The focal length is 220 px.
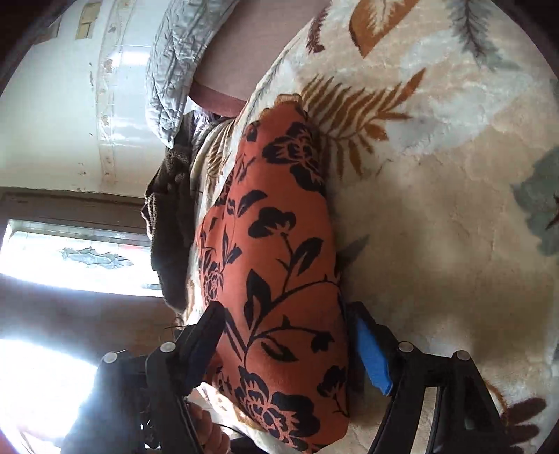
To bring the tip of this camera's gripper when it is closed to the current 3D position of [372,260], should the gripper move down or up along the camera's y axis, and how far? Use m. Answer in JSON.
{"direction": "up", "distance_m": 0.027}

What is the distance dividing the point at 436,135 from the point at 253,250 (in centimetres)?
13.3

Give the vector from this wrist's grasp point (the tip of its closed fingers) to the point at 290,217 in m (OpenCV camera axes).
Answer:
(0.004, -0.053, 0.001)

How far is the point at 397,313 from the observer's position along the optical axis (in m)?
0.105

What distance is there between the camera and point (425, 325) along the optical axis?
9.0 centimetres

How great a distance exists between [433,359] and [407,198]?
87mm

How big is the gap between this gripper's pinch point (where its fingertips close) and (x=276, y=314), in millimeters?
18

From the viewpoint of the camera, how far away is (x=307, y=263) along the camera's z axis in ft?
0.397

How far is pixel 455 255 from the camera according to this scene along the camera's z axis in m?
0.080

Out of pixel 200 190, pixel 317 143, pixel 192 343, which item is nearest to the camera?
pixel 192 343

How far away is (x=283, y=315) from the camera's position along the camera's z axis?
0.365 ft

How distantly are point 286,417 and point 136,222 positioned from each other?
4.369 feet

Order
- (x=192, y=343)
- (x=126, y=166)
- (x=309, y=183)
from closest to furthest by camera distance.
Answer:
(x=192, y=343), (x=309, y=183), (x=126, y=166)

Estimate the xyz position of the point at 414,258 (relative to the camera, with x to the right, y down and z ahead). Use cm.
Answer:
(7.0, 0.7, 9.9)

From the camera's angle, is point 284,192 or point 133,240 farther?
point 133,240

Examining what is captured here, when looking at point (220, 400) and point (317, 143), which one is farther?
point (220, 400)

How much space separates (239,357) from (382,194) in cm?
13.8

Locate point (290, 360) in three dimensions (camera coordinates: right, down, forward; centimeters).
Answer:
(0.4, 6.1, 10.2)

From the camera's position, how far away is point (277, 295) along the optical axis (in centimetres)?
11.5

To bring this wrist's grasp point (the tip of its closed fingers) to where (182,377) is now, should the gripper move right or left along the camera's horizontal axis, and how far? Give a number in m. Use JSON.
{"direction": "left", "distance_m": 0.041}

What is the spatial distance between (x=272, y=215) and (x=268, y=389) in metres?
0.104

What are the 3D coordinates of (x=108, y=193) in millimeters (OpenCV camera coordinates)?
(-1111, -332, 1000)

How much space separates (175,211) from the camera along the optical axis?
24.31 inches

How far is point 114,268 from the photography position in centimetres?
94.3

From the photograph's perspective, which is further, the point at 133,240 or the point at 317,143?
the point at 133,240

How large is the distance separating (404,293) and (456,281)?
3.1cm

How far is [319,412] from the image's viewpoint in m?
0.091
